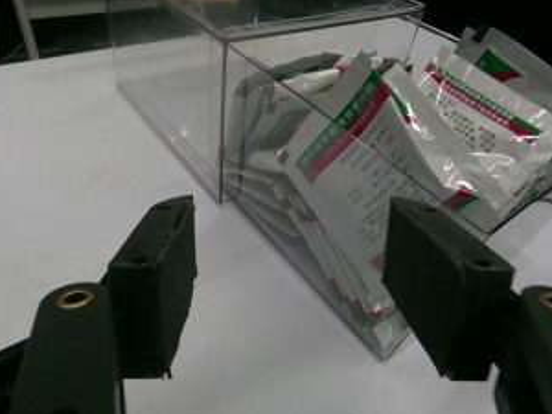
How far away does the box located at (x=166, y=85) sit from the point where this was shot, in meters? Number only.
0.263
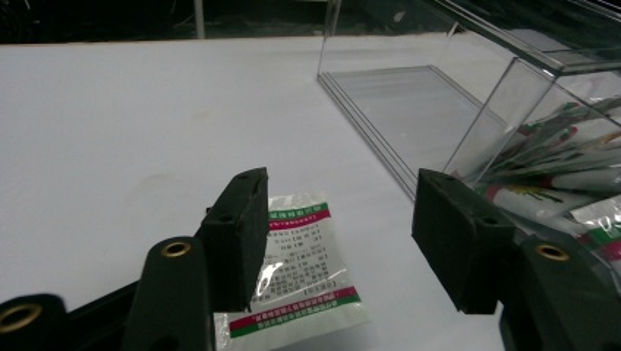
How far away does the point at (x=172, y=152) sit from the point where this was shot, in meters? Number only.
0.209
